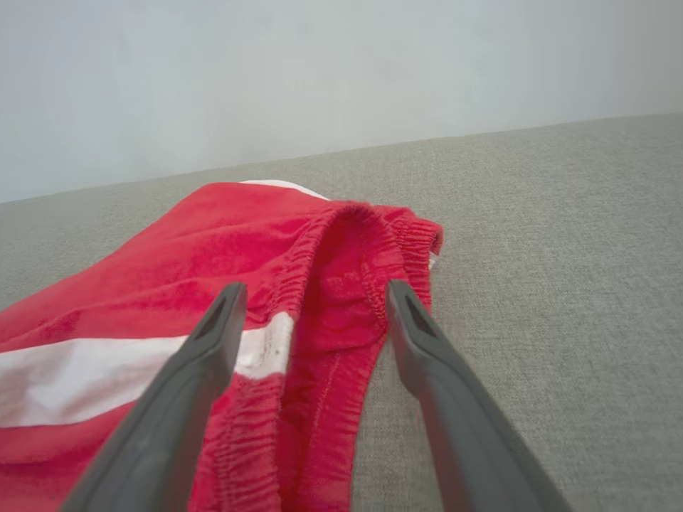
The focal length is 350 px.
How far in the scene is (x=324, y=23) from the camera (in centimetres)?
44.1

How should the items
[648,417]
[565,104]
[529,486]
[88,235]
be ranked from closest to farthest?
[529,486], [648,417], [88,235], [565,104]

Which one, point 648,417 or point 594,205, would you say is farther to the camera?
point 594,205

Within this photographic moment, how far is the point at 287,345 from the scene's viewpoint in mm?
118

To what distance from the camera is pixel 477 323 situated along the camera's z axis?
15.4cm

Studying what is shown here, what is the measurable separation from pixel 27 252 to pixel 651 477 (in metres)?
0.407

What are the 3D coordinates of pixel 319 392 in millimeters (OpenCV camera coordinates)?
(-9, 53, 132)

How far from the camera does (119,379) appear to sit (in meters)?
0.136

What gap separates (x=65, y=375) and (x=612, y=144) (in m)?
0.383

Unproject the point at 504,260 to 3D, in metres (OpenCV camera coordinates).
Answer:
(0.084, 0.003, 0.181)

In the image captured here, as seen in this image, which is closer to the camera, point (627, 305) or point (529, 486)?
point (529, 486)

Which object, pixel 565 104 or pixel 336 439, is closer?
pixel 336 439

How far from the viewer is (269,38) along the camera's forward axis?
45.7cm

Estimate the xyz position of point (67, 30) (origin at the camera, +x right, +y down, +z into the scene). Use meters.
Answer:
(-0.376, -0.312, 0.473)

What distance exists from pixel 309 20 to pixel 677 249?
17.34 inches

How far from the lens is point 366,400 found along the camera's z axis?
0.443 feet

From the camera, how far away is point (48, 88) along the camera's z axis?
0.519 m

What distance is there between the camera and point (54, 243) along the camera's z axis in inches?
11.01

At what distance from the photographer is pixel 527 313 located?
0.508 feet

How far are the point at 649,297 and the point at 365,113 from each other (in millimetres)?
414

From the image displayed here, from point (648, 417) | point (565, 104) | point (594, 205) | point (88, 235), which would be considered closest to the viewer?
point (648, 417)

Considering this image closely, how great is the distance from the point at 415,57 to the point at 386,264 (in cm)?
40.1

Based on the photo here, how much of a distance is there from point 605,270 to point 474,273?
0.195ft
